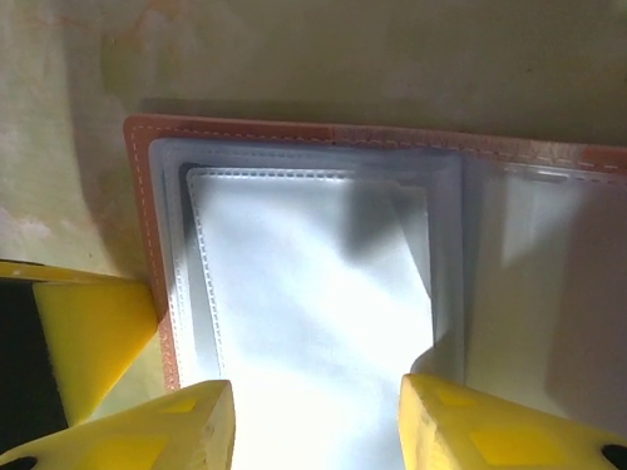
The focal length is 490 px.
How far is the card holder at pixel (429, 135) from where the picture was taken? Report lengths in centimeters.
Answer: approx. 8.9 centimetres
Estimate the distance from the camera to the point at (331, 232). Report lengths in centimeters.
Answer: approx. 10.2 centimetres
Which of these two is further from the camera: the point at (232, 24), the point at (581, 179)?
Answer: the point at (232, 24)
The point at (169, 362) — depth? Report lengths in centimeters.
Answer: approx. 15.0 centimetres
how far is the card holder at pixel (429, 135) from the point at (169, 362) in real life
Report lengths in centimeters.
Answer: approx. 10.6 centimetres
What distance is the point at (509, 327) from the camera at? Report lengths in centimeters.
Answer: approx. 9.2 centimetres
